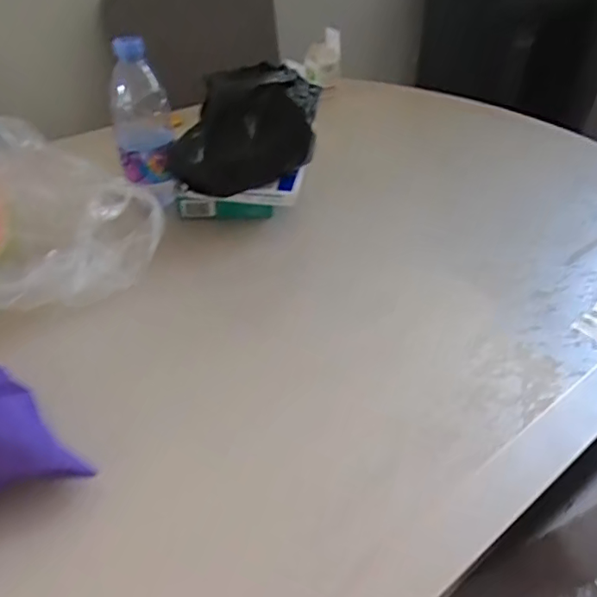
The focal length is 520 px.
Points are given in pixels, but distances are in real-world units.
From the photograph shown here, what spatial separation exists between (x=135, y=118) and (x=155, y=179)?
75 mm

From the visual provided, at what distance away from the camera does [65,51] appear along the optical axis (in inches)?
46.33

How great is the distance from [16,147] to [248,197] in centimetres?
24.9

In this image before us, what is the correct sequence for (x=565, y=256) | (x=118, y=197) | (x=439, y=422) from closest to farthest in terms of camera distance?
(x=439, y=422)
(x=118, y=197)
(x=565, y=256)

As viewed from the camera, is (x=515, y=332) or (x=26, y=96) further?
(x=26, y=96)

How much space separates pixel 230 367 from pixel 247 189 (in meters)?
0.21

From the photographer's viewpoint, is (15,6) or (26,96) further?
(26,96)

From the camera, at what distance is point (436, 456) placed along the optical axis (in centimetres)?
41.9

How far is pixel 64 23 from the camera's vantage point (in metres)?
1.12

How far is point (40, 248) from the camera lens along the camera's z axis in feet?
1.64

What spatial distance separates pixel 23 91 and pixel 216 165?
982 millimetres

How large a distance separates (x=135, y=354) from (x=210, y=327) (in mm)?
89

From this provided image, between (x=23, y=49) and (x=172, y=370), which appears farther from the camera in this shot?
(x=23, y=49)

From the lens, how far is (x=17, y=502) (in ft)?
1.23

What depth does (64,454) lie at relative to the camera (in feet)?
1.20

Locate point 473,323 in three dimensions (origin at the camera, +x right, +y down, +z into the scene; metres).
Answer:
(0.171, 0.024, 0.515)

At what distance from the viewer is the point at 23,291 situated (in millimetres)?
489

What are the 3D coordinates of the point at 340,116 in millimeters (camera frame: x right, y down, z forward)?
(87, -376, 1084)

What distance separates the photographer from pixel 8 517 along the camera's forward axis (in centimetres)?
37.0

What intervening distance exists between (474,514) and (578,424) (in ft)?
0.38

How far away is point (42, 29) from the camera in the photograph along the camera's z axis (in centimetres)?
114.7

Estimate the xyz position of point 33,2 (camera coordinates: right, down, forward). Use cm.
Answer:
(-55.9, -62.5, 110.6)

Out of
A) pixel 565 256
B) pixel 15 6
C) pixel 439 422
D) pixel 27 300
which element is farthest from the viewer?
pixel 15 6
